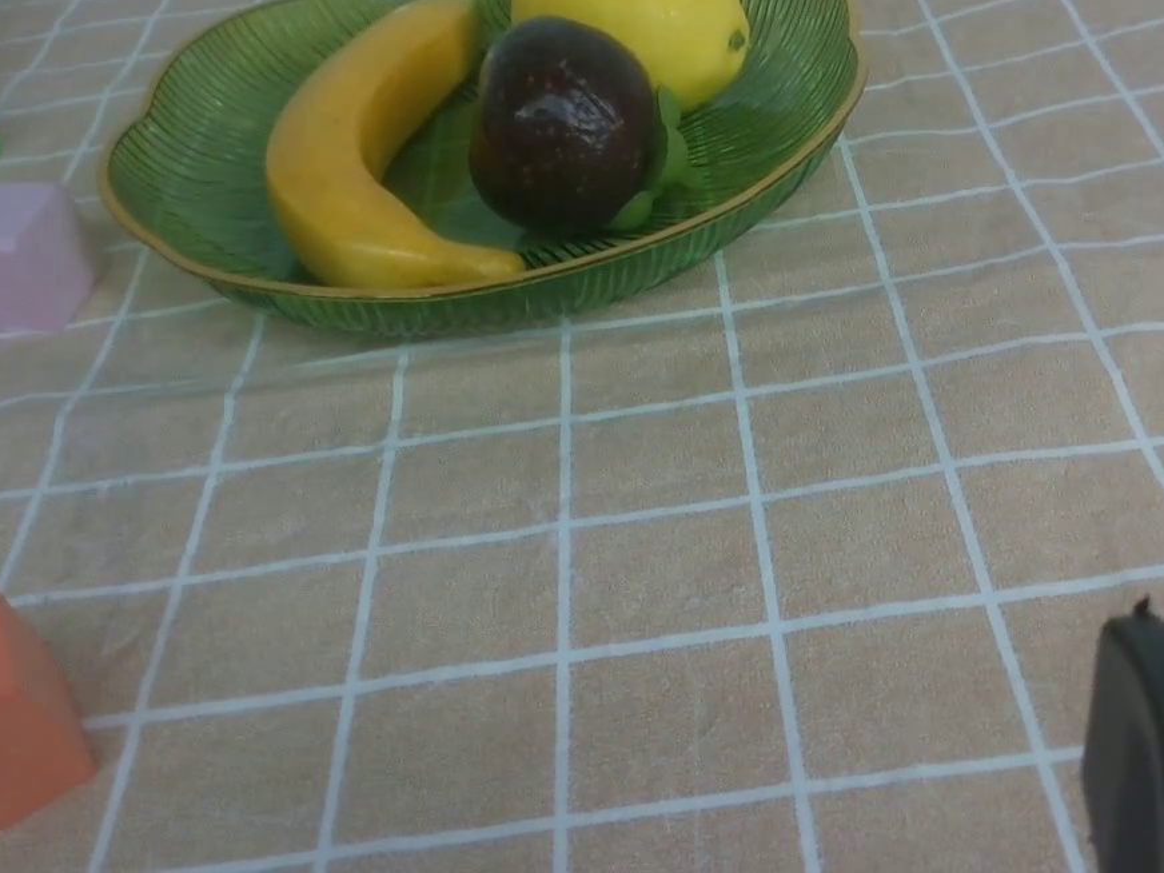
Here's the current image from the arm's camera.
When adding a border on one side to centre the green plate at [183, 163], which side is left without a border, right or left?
right
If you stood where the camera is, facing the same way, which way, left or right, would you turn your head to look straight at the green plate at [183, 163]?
left
